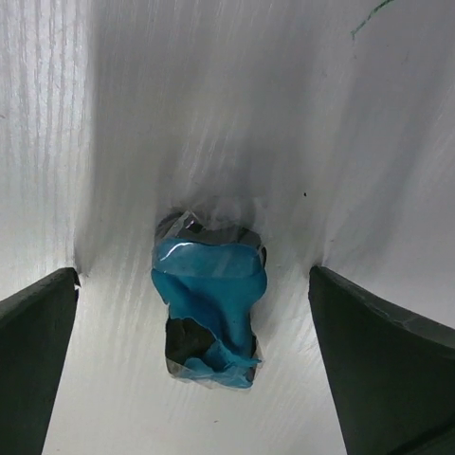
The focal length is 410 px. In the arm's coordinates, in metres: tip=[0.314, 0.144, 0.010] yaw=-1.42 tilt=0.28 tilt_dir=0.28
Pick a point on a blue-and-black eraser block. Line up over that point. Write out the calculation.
Blue-and-black eraser block: pixel (209, 295)
Spot straight below the gripper: (190, 275)
Error right in the image ~ 0.006 m
Error up in the image ~ 0.006 m (measured in the arm's xy plane; from this camera angle, the point appears below the landing spot)
Image right, in the arm's axes = (cos(yaw), sin(yaw)) = (cos(-1.42), sin(-1.42)) = (0.150, -0.989)
Image up, in the arm's axes = (-sin(yaw), cos(yaw)) = (0.989, 0.150)
Move = error right * image right + error up * image up = 0.006 * (0.150, -0.989) + 0.006 * (0.989, 0.150) = (0.007, -0.005) m
Goal = tip + move = (0.314, 0.144) + (0.007, -0.005) = (0.321, 0.139) m
Length of the move = sqrt(0.007**2 + (-0.005)**2) = 0.009 m
Lined up before the move (within 0.02 m)? 0.009 < 0.02, so yes
